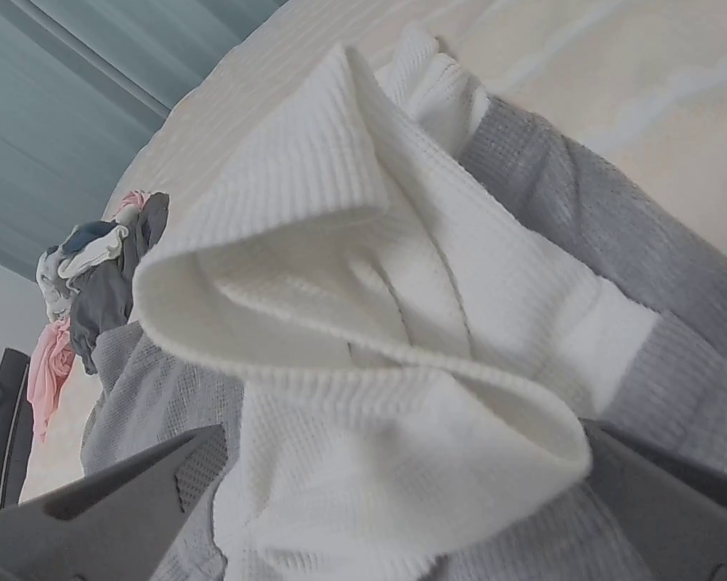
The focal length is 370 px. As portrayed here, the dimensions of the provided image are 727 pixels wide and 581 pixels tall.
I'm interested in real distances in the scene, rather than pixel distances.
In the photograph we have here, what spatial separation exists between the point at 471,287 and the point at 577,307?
0.111ft

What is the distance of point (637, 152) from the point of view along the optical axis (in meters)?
0.116

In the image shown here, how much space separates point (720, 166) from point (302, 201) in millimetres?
144

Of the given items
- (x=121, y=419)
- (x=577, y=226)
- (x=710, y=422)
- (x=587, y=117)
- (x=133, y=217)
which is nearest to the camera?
(x=710, y=422)

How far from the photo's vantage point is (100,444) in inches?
12.58

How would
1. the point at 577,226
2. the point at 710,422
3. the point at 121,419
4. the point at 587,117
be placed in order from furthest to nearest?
the point at 121,419 > the point at 587,117 > the point at 577,226 > the point at 710,422

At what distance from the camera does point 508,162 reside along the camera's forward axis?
0.422 feet

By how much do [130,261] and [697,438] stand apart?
1.979 ft

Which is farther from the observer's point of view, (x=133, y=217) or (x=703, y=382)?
(x=133, y=217)

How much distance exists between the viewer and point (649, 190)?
110 millimetres

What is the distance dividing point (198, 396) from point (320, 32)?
51.2cm

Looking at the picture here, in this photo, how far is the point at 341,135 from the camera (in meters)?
0.082

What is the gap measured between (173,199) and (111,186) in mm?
1323

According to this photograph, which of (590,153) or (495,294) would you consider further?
(590,153)

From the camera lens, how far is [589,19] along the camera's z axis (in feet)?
0.483

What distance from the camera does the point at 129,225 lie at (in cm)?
53.2

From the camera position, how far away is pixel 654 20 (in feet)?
0.394

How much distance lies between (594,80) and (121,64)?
1596mm

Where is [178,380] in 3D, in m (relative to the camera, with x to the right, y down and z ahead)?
(-0.132, 0.066, 0.250)

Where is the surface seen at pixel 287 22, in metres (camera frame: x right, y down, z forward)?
(-0.179, -0.579, 0.676)

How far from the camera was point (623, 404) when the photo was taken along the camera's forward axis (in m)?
0.087

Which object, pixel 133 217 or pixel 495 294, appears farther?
pixel 133 217

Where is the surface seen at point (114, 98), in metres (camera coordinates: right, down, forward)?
(-1.008, -0.727, 1.190)
